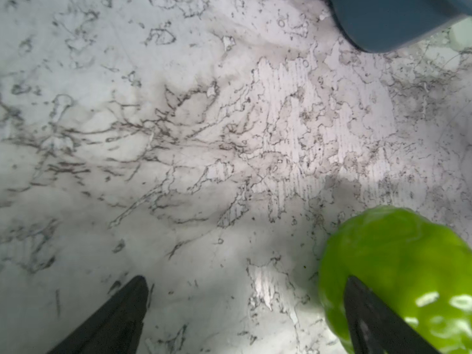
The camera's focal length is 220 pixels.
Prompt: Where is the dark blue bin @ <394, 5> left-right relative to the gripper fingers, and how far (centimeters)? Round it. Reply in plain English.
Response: Measured left/right from the fingertips, the dark blue bin @ <394, 5> sits 9 cm to the right.

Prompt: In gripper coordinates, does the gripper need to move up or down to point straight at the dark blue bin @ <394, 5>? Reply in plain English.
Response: In the gripper frame, the vertical direction toward the dark blue bin @ <394, 5> is up.

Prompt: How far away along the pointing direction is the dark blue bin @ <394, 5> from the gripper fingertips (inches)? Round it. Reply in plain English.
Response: The axial distance from the jaws to the dark blue bin @ <394, 5> is 4 in.

